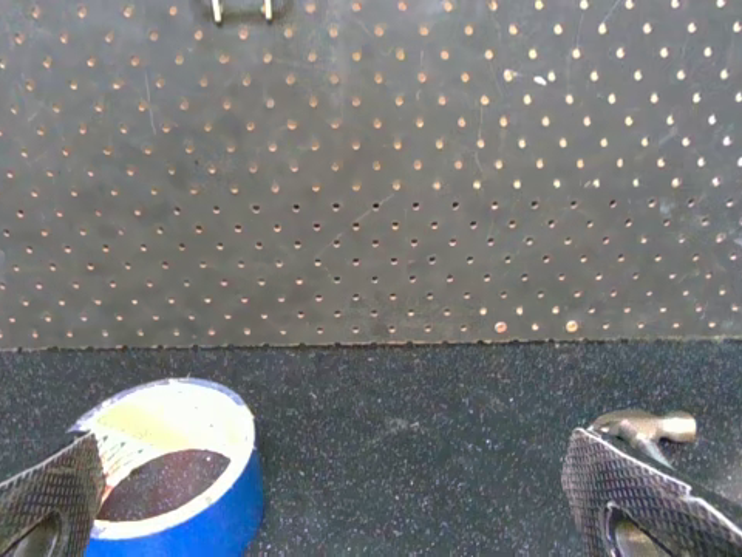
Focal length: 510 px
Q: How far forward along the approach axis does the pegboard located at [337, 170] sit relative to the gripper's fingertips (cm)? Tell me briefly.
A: Approximately 23.6 cm.
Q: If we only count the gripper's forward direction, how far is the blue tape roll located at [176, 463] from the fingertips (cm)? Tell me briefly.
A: Estimated 12.3 cm.
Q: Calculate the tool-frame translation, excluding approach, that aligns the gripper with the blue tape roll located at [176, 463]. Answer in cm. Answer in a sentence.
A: You'd move 8.9 cm to the left and 14.5 cm down.
